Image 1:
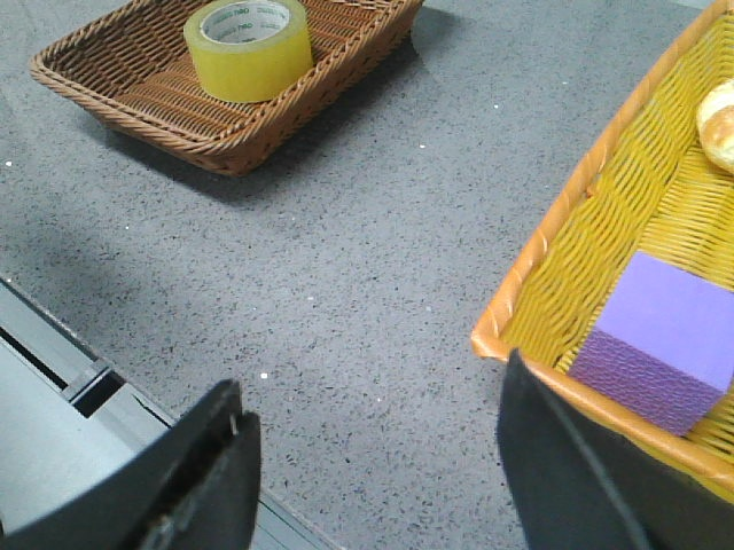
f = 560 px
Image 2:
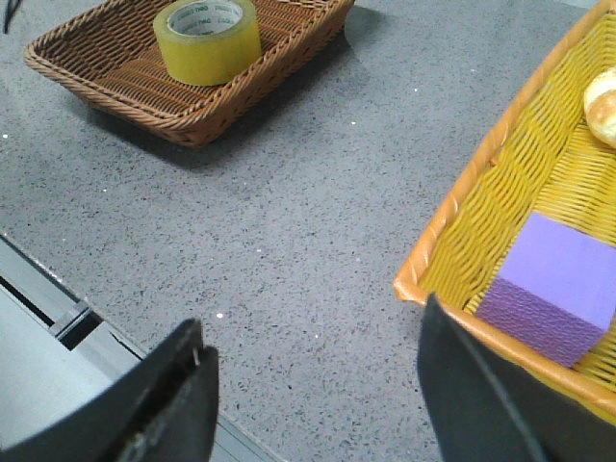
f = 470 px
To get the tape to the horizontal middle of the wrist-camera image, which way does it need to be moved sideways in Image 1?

right

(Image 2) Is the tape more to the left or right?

left

